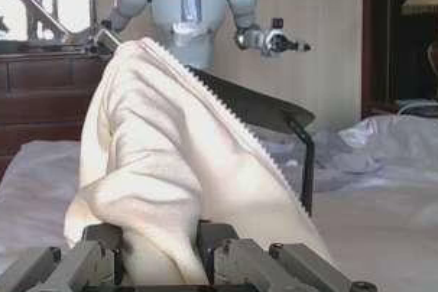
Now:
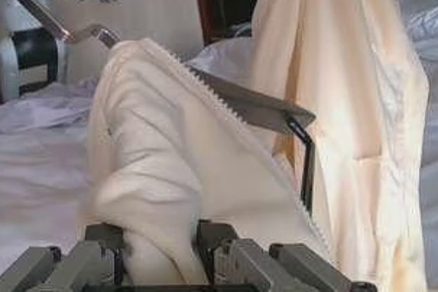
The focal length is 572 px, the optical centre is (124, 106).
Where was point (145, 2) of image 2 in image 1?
[306, 62]
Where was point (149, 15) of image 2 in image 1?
[307, 75]
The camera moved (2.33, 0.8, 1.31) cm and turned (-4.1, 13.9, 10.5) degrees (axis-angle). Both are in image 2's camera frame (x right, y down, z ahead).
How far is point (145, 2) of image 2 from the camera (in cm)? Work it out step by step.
Match in image 1: (306, 62)
Lens distortion: small
Without the rotation = (306, 62) rotated by (4.1, -13.9, -10.5) degrees = (149, 4)
Shift in x = 149 - 145 = 4 px, too small to triangulate
Depth by eye ≈ 396.5 cm
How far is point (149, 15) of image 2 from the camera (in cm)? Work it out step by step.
Match in image 1: (307, 75)
Lens distortion: small
Without the rotation = (307, 75) rotated by (4.1, -13.9, -10.5) degrees = (152, 17)
Shift in x = 152 - 149 = 3 px, too small to triangulate
Depth by eye ≈ 398.5 cm
